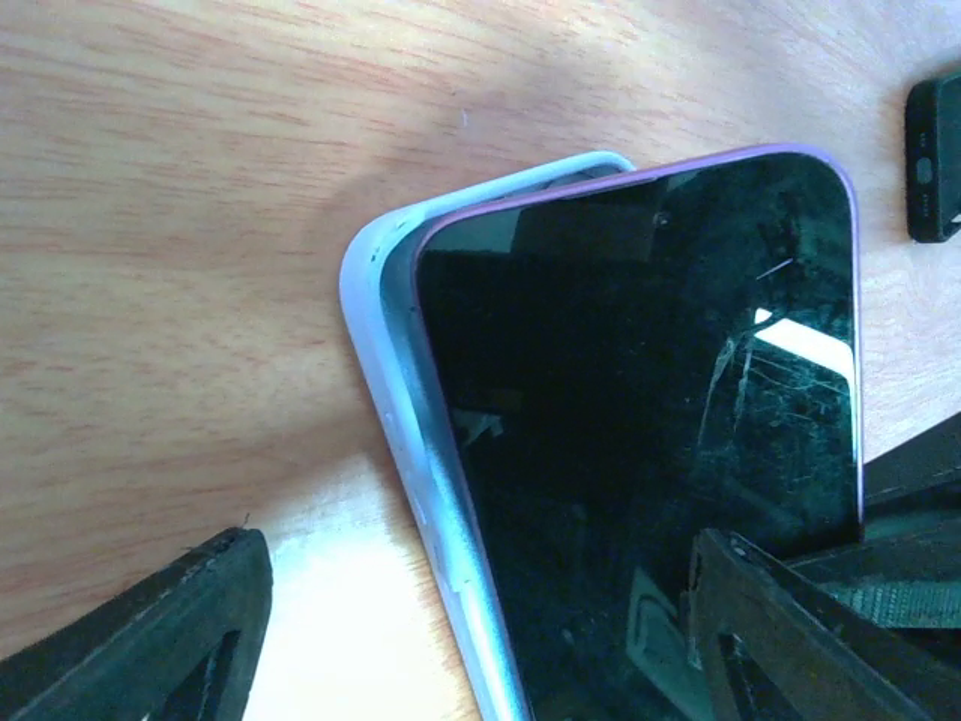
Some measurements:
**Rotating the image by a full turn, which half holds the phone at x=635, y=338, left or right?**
right

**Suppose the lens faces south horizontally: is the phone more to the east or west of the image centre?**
west

